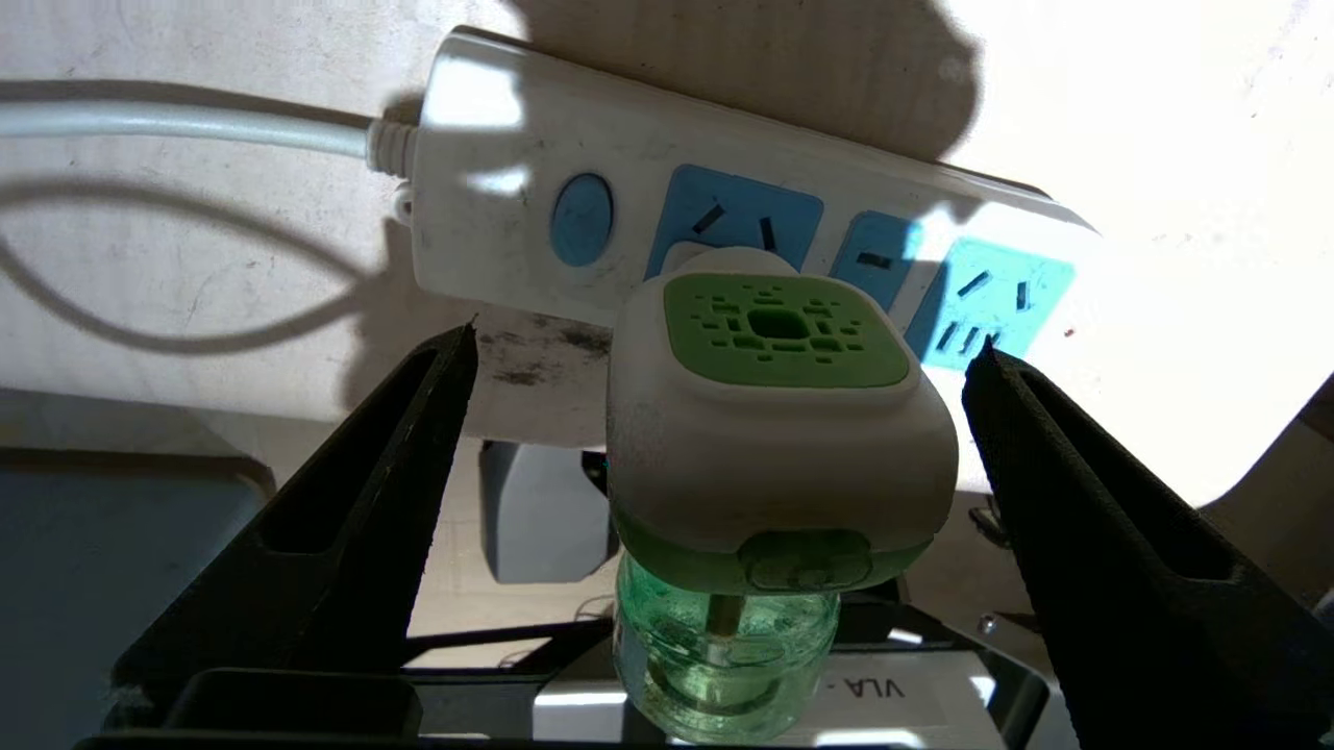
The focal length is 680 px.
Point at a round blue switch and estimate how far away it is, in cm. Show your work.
Position in the image: (581, 217)
Edges: (581, 174), (581, 266)
Span in the image = 266 - 174 = 92 px
Actual span ≈ 2.0 cm
Depth = focal length × actual span / span in the image = 680 × 2.0 / 92 = 14.8 cm
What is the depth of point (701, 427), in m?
0.09
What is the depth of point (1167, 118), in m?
0.17
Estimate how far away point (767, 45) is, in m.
0.16
